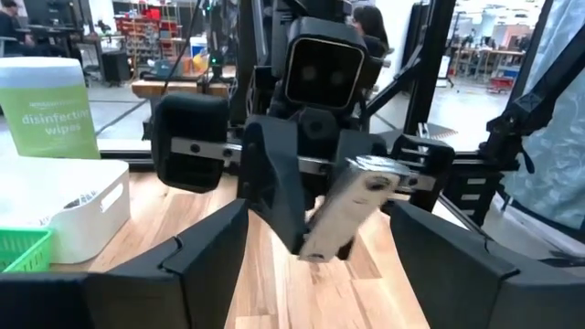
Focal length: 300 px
Q: Give me the fingertip distance to the small silvery tube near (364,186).
A: 22 millimetres
